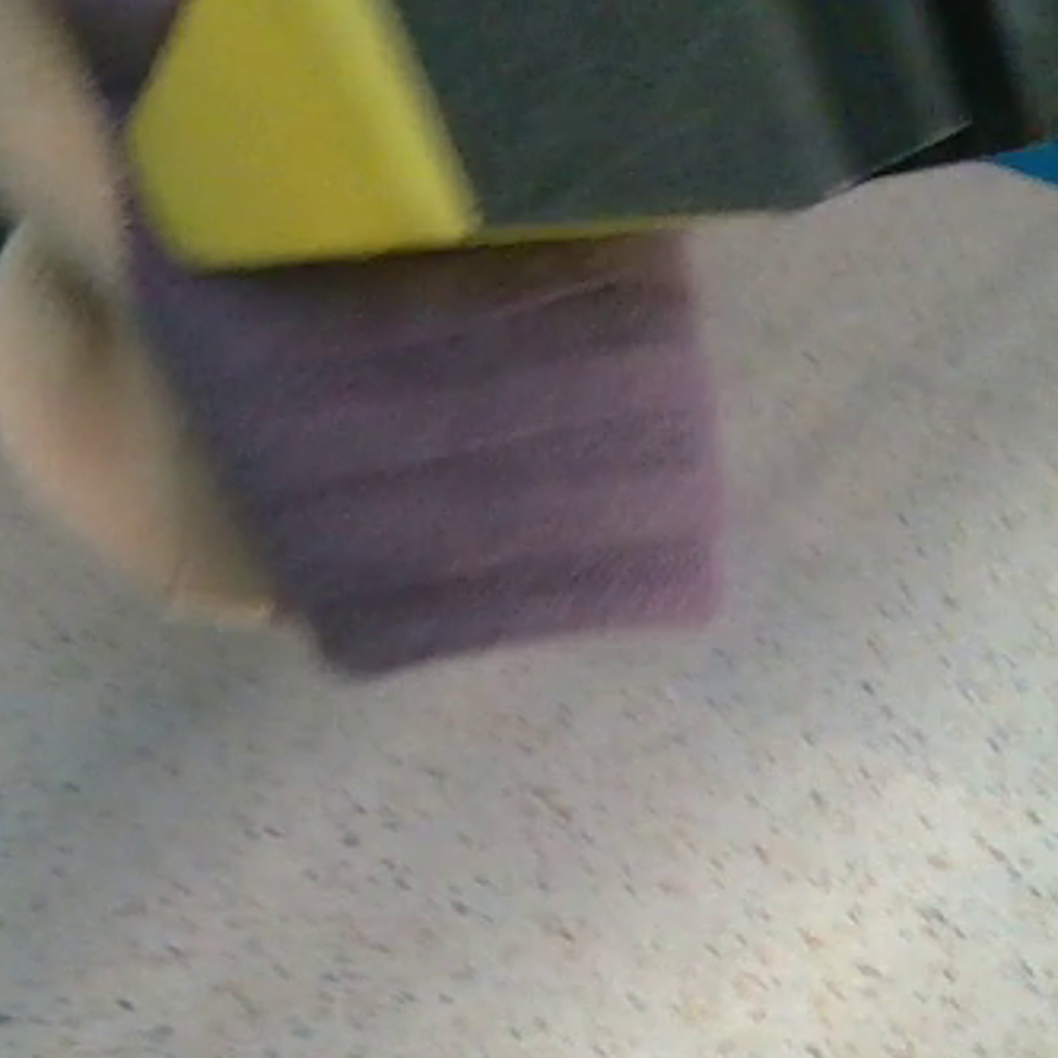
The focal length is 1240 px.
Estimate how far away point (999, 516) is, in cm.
41.7
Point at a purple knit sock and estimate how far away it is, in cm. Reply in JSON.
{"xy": [462, 440], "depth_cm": 13.4}
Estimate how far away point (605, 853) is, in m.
0.327
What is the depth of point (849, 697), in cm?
36.3
